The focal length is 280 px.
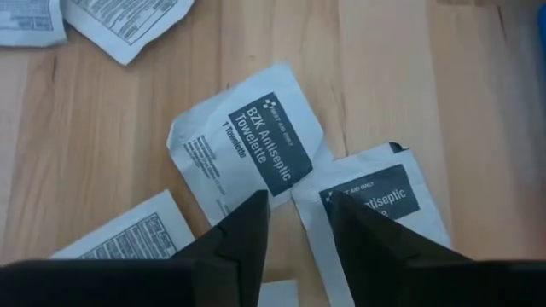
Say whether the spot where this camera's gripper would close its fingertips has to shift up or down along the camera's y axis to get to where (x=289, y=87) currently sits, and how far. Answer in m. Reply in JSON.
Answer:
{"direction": "up", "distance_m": 0.045}

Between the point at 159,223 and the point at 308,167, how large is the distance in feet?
0.187

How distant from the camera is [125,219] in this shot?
0.096 m

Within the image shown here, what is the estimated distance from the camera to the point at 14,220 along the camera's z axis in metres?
0.094

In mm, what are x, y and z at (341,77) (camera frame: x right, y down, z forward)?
(28, -32, 114)

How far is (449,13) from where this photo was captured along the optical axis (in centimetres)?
12.4

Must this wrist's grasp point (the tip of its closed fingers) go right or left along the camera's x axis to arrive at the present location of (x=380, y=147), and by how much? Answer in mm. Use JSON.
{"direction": "right", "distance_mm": 32}

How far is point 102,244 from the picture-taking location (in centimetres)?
9.4

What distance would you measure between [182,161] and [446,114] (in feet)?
0.357

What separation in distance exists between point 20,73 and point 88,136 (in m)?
0.035

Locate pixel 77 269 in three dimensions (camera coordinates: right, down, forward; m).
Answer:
(-0.025, 0.015, 0.035)

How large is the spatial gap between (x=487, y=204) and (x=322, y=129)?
7.4 cm

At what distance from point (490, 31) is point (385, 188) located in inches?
3.55

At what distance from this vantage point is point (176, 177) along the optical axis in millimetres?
102

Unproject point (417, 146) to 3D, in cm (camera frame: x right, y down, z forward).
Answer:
(5.9, -0.3, 11.2)

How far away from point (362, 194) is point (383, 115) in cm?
3.4

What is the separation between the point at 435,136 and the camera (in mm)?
114

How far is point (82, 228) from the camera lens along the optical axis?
9.6 centimetres

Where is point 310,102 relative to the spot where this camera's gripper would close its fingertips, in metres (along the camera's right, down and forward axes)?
(0.004, -0.039, 0.002)

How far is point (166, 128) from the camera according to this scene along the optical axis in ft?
0.342

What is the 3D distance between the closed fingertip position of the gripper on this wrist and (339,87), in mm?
49

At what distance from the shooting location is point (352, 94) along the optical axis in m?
0.113
